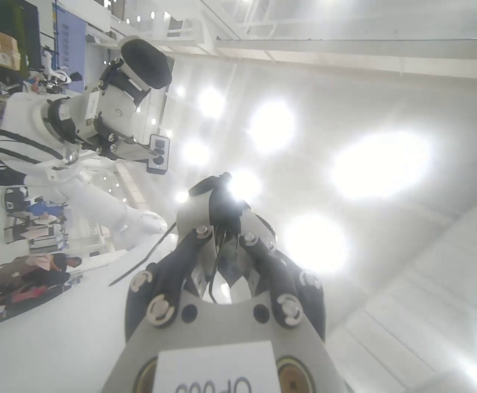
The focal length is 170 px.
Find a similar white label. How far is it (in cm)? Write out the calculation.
Position in the image: (246, 367)
Endpoints: (157, 367), (275, 367)
Apparent size = 275 - 157 = 118 px
Actual size: about 3.4 cm
Depth = focal length * actual size / apparent size = 170 * 3.4 / 118 = 4.9 cm
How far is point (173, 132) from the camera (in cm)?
590.6
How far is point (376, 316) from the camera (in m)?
3.408
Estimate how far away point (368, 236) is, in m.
3.433
